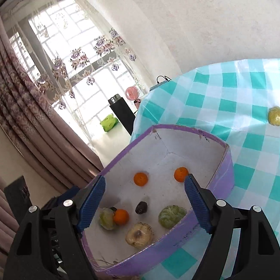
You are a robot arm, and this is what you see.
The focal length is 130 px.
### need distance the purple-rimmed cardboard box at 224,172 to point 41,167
My estimate is 89.3 centimetres.

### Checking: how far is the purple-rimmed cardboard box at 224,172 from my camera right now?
Around 16.9 centimetres.

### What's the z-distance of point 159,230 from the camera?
About 24.5 centimetres.

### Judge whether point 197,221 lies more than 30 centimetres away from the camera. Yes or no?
No.

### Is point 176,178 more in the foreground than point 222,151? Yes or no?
No.

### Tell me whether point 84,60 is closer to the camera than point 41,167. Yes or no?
No.

